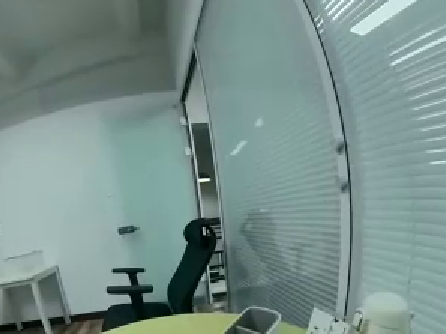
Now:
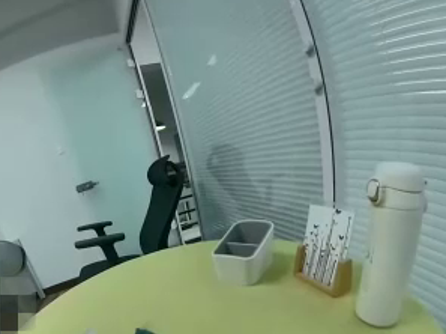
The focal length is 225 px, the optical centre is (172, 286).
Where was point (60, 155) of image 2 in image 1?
[108, 197]
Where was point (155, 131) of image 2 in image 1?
[198, 185]
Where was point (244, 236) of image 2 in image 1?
[253, 323]
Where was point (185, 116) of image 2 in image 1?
[225, 178]
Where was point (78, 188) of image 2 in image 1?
[120, 230]
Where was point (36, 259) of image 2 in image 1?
[69, 287]
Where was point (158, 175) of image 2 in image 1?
[193, 233]
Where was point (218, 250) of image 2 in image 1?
[227, 333]
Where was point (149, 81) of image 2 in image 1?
[197, 139]
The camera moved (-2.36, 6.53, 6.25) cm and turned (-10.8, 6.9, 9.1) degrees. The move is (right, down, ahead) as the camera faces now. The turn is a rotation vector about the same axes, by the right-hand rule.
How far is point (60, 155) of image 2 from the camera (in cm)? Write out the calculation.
In image 1: (108, 197)
Lens distortion: too large to triangulate
Estimated depth ≈ 175.5 cm
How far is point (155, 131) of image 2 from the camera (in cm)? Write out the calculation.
In image 1: (198, 185)
Lens distortion: too large to triangulate
Estimated depth ≈ 185.7 cm
